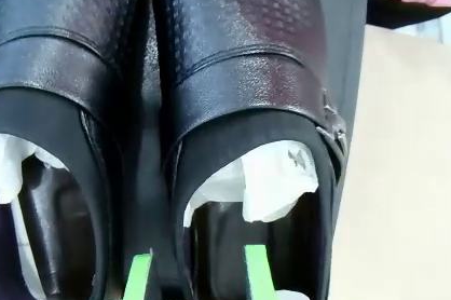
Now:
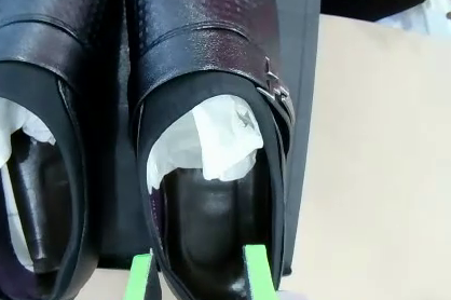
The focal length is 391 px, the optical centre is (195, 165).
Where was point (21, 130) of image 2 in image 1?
[33, 155]
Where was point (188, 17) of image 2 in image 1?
[235, 38]
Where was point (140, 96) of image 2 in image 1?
[180, 133]
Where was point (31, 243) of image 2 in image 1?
[45, 277]
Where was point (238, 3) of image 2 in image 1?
[291, 21]
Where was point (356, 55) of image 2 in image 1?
[389, 68]
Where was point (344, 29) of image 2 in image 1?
[377, 40]
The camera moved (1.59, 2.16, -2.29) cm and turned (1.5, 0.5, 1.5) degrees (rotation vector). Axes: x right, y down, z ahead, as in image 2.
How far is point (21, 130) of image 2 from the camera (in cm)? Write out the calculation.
Same point in image 1: (33, 155)
Lens distortion: too large to triangulate
Depth ≈ 21.3 cm
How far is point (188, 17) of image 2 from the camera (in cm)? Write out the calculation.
Same point in image 1: (235, 38)
Lens distortion: too large to triangulate
Depth ≈ 16.7 cm
